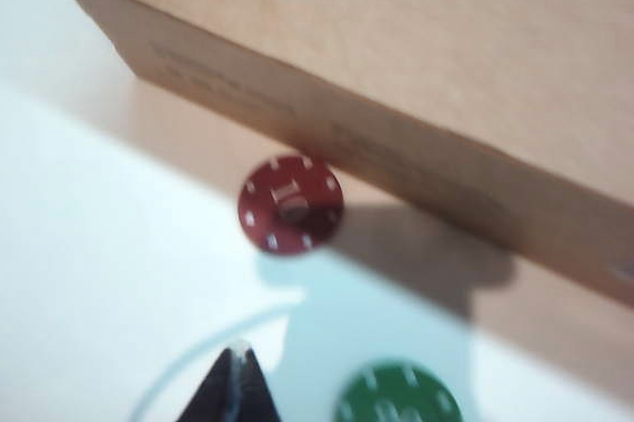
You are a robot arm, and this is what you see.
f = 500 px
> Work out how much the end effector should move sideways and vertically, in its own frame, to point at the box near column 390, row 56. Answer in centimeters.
3.4 cm to the right; 3.7 cm up
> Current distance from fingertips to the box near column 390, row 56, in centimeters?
7.6 cm
